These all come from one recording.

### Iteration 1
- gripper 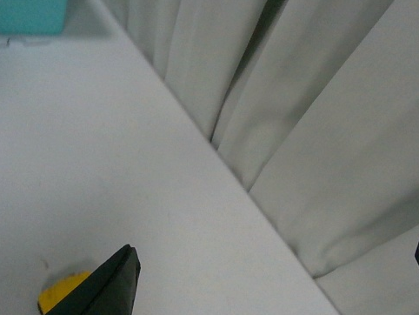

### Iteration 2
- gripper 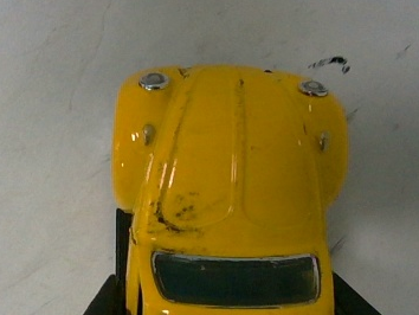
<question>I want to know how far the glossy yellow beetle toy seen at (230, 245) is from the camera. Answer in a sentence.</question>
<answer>I'd estimate 0.080 m.</answer>
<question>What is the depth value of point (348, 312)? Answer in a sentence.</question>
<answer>It's roughly 0.082 m from the lens.</answer>
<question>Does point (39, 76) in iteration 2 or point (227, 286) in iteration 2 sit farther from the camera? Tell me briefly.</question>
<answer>Point (39, 76) in iteration 2.</answer>
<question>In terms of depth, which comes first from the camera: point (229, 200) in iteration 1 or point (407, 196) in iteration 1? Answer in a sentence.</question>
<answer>Point (407, 196) in iteration 1 is closer.</answer>
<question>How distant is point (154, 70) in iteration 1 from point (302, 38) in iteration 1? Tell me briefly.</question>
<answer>Straight line: 0.325 m.</answer>
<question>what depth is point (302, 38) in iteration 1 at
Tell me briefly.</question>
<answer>0.317 m.</answer>
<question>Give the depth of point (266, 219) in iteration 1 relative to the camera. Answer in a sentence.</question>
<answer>The camera is 0.460 m from point (266, 219) in iteration 1.</answer>
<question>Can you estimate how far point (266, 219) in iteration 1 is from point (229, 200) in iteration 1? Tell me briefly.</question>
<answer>Roughly 0.057 m.</answer>
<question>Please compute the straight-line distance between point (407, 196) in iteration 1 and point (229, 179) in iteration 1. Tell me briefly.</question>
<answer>Estimated: 0.257 m.</answer>
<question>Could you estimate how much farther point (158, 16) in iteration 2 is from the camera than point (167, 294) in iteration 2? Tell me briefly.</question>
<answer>Roughly 0.031 m.</answer>
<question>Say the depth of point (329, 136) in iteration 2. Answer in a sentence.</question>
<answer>The depth is 0.089 m.</answer>
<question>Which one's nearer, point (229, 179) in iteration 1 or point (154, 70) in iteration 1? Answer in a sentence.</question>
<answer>Point (229, 179) in iteration 1 is closer to the camera.</answer>
